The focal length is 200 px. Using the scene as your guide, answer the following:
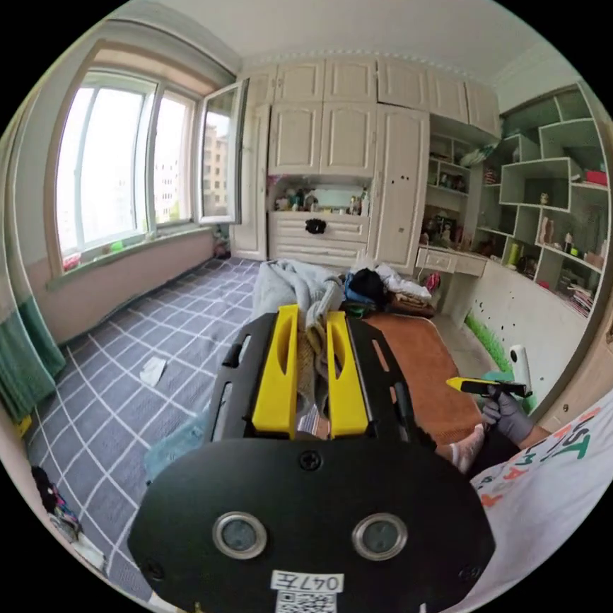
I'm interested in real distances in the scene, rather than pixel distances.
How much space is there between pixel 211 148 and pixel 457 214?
499.4 cm

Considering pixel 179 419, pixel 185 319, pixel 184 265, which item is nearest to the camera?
pixel 179 419

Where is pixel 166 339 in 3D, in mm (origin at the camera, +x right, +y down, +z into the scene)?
(-1133, 259, 1363)

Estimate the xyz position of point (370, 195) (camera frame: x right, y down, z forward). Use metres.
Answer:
(0.945, -1.651, 2.588)

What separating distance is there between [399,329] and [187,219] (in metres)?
3.72

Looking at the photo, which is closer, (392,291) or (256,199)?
(392,291)

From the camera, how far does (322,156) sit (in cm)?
244.4

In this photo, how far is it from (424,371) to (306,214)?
262.8 cm

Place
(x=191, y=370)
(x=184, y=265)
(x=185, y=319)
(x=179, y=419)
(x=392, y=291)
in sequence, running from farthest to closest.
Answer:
(x=184, y=265)
(x=392, y=291)
(x=185, y=319)
(x=191, y=370)
(x=179, y=419)

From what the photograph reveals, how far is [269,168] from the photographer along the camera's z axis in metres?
2.65

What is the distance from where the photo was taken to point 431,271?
9.202 ft

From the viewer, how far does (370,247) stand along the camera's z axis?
9.450 ft

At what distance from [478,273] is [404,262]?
1.52 meters

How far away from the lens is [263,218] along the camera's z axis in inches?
117.54

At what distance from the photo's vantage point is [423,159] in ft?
6.98

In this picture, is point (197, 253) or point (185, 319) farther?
point (197, 253)

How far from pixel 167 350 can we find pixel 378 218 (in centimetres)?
302.2

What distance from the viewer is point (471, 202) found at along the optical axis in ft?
9.04

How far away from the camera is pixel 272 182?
2800mm

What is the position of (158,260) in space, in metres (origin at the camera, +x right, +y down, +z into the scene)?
(-1.896, -0.584, 2.084)

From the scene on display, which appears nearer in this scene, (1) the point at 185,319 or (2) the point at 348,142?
(1) the point at 185,319

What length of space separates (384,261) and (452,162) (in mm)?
2642

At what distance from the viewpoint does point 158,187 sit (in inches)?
89.81
